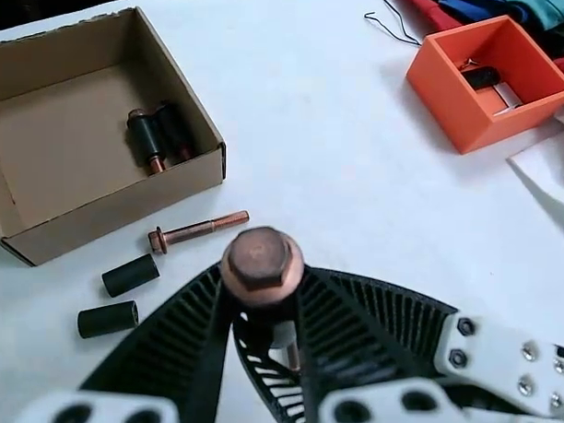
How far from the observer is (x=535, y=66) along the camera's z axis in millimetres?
386

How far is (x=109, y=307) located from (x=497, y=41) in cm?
42.2

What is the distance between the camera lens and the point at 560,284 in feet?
1.096

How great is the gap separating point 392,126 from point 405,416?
0.341m

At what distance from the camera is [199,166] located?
29.8 centimetres

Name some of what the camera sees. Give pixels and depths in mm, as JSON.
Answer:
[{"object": "table", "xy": [337, 172], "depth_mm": 355}, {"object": "orange tray", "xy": [448, 99], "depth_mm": 370}, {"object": "copper bolt", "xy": [262, 263], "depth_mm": 112}, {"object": "loose bolt", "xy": [200, 229], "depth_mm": 309}]

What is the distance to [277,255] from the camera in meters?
0.113

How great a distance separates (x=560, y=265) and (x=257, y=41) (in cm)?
33.6

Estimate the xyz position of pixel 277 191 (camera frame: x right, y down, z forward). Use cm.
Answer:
(-0.3, -1.7, 34.1)

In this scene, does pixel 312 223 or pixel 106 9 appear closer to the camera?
pixel 312 223

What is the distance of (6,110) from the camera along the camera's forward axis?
13.45 inches

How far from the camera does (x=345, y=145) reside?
368mm

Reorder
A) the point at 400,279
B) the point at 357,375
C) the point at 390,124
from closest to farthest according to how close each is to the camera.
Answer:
the point at 357,375, the point at 400,279, the point at 390,124

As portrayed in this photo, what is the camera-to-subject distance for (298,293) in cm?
10.9

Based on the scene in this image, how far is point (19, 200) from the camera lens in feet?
1.023

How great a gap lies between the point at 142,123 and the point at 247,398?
21.8 centimetres

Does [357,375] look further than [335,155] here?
No

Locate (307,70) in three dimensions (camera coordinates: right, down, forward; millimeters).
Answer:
(24, -136, 400)
